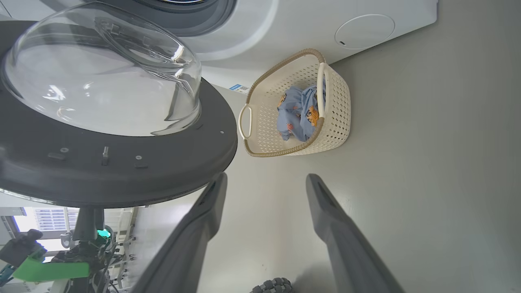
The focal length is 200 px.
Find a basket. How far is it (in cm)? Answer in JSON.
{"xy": [301, 70], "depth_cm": 49.7}
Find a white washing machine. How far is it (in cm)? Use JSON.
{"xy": [243, 33], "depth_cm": 44.1}
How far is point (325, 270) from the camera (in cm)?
47.9
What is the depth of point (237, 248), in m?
0.807
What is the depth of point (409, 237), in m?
0.350
